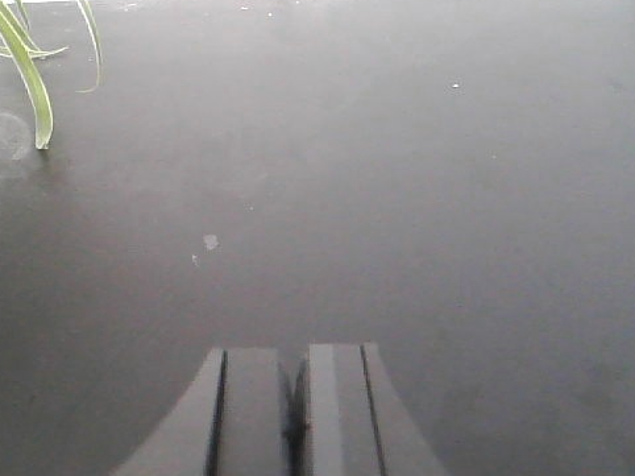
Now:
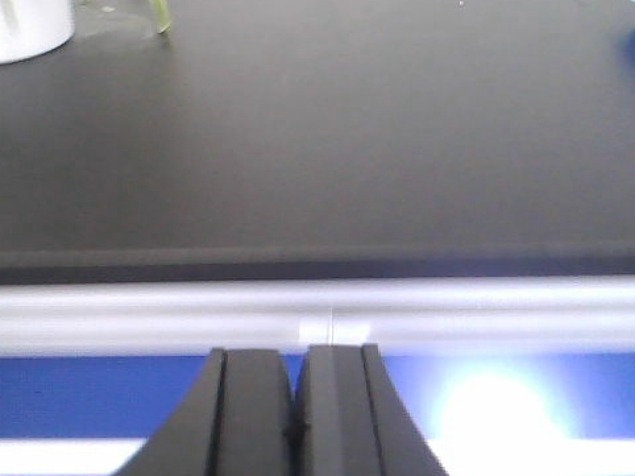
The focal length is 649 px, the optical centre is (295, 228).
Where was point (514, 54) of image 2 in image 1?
[545, 185]
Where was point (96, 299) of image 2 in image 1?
out of view
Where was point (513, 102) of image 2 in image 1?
[565, 296]
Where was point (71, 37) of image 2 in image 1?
out of view
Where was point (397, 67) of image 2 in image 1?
[378, 215]
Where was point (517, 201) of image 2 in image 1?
out of view
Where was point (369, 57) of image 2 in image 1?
[336, 193]
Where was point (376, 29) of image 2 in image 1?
[343, 136]
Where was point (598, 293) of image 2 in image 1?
out of view
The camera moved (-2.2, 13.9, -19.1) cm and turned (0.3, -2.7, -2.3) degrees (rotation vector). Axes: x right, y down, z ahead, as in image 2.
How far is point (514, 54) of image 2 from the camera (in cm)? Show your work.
Same point in image 1: (545, 185)
Lens distortion: small
With the camera's turn undone = (545, 185) rotated by (-0.3, 2.7, 2.3) degrees = (582, 198)
Disparity in y = 198 − 54 = 144 px
Pixels from centre = 198 − 228 = -30 px
Depth = (focal length × move down − pixels from centre × move ahead) / disparity = (649 × 13.9 − (-30) × (-19.1)) / 144 = (9021.1 − 573) / 144 = 8448.1 / 144 = 58.7 cm
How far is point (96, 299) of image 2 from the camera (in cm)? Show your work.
Same point in image 1: out of view, so can't triangulate
Depth by eye ≈ 40.1 cm
